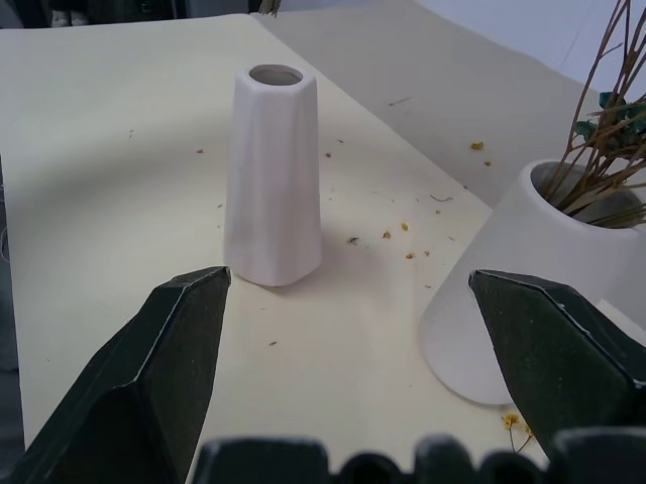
What's the camera depth reading for the surface at (569,202)?
Answer:
0.186 m
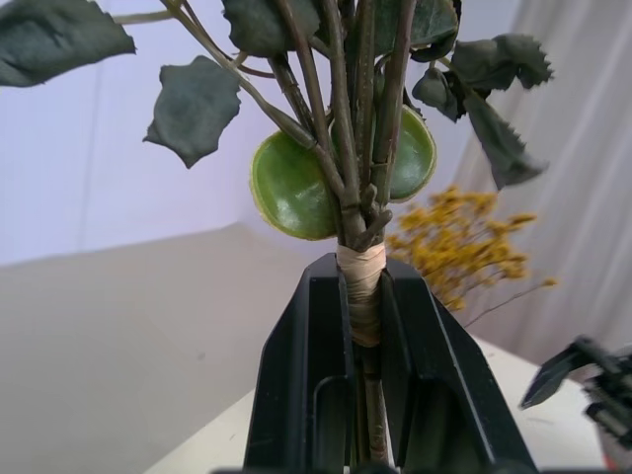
What's the camera depth reading for the surface at (374,159)?
Answer:
0.079 m
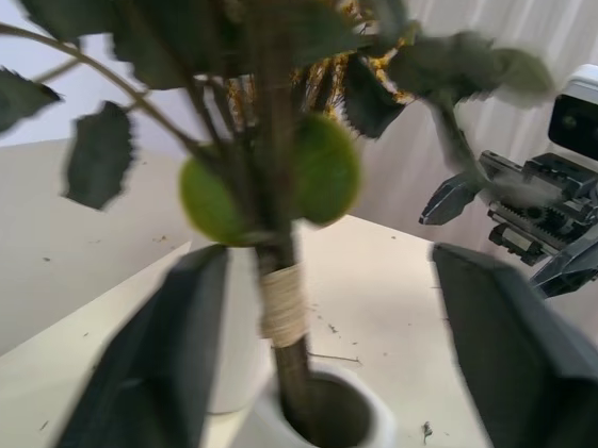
What's the camera depth reading for the surface at (562,434)?
Answer:
0.068 m
